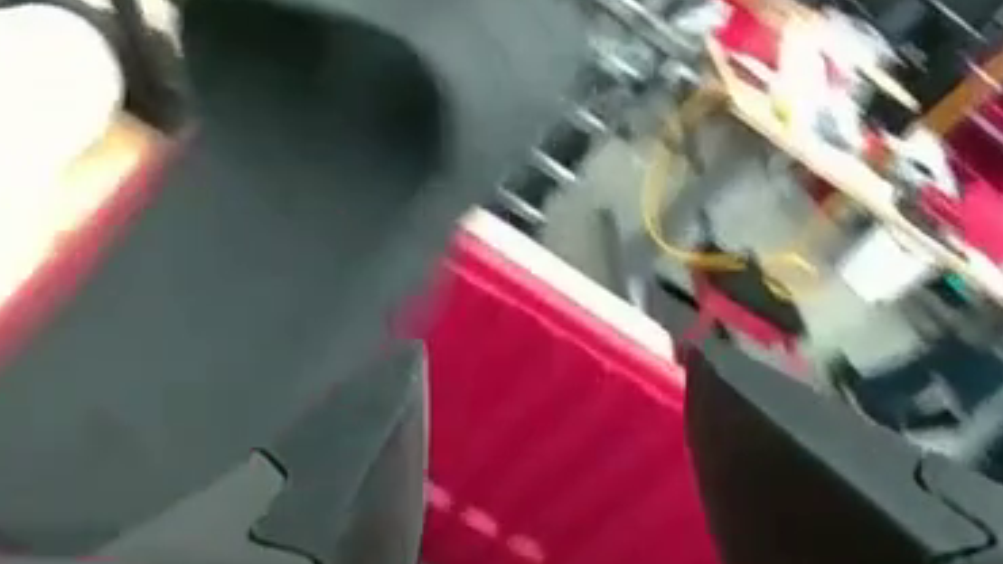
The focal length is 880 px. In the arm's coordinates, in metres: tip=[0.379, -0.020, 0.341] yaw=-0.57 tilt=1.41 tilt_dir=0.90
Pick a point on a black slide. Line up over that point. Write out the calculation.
Black slide: at (386, 42)
Going straight down, the gripper lands: below the picture
Offset right in the picture ~ -0.025 m
Offset up in the picture ~ 0.134 m
Picture right, in the arm's axes = (cos(yaw), sin(yaw)) = (cos(-0.57), sin(-0.57)) = (0.842, -0.540)
Picture up, in the arm's axes = (-sin(yaw), cos(yaw)) = (0.540, 0.842)
Move = offset right * picture right + offset up * picture up = -0.025 * (0.842, -0.540) + 0.134 * (0.540, 0.842) = (0.051, 0.126) m
Target = tip + move = (0.379, -0.020) + (0.051, 0.126) = (0.430, 0.106) m
Length of the move = sqrt(0.051**2 + 0.126**2) = 0.136 m
Lined up before moving (within 0.02 m)? 0.136 >= 0.02, so no
